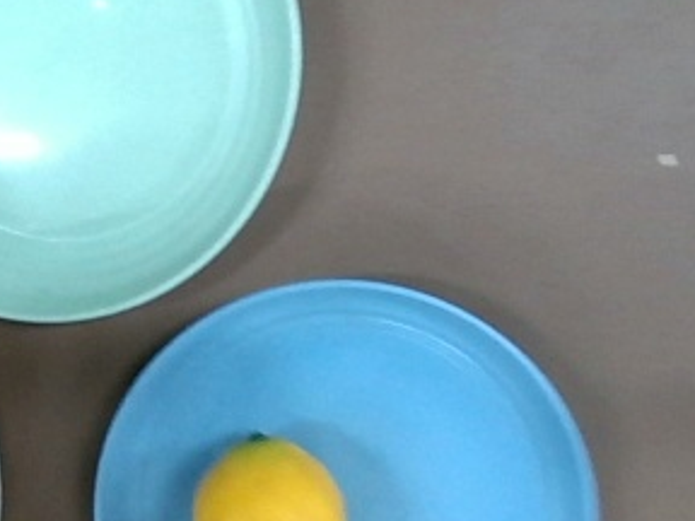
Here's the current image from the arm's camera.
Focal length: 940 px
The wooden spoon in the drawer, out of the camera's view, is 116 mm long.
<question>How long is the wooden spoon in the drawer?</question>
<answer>116 mm</answer>
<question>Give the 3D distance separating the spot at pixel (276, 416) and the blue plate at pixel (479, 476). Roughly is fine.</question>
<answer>Approx. 8 cm.</answer>
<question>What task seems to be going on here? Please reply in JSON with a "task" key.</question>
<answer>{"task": "possibly picking up a yellow fruit-like object or placing it on a plate"}</answer>
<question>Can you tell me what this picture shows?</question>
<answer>It shows a yellow, lemon-like object on a blue plate, with a pale mint-green dish nearby on a brownish-grey surface.</answer>
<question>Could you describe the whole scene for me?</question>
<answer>Seen from above, a blue plate holding a round yellow object with a dark green tip sits at the bottom of the view, partly cut off. A shiny mint-green plate or shallow bowl is at the upper left, also cut off by the edge. The brownish-grey surface around them is mostly bare, apart from a small pale speck on the right.</answer>
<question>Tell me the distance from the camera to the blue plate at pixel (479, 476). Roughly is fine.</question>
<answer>Approx. 37 cm.</answer>
